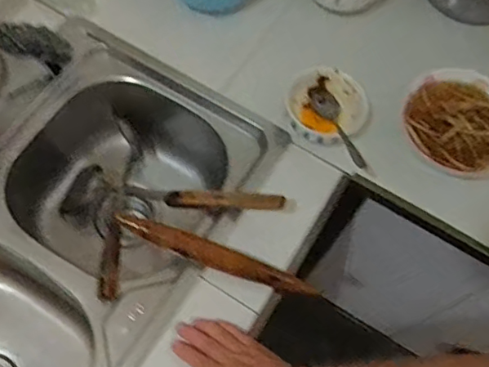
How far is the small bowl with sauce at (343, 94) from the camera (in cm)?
76.1
